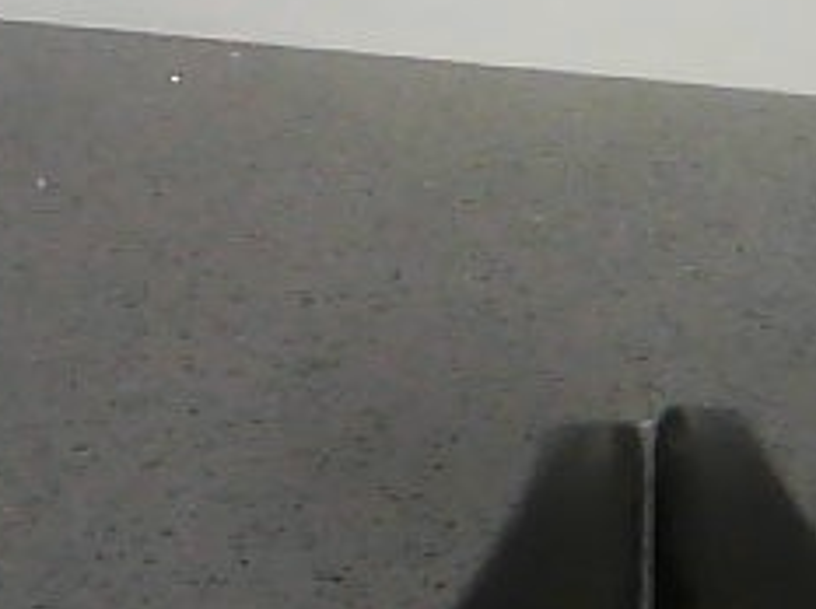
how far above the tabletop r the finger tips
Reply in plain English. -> To bring its tips level with the tabletop, the hand must descend 12.9 centimeters.
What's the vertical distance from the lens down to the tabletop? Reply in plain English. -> The lens's height over the tabletop is 19.3 centimeters.
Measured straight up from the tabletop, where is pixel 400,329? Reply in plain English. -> Measured up from the tabletop, pixel 400,329 is at 0.0 centimeters.
